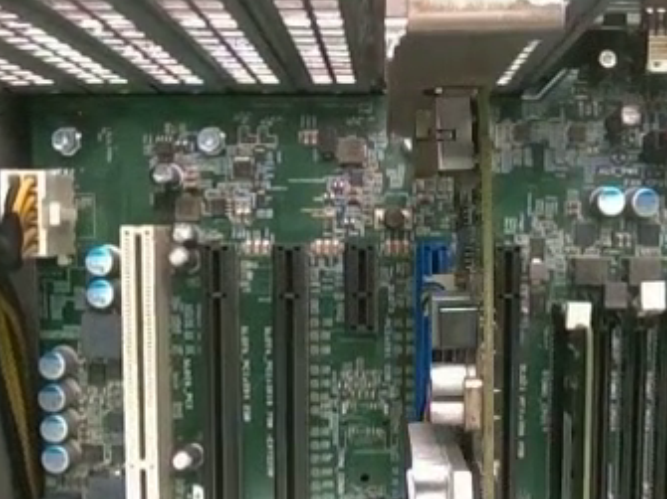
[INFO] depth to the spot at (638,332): 8.6 inches.
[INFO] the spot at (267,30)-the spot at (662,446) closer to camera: The spot at (267,30).
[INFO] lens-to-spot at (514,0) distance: 4.8 inches.
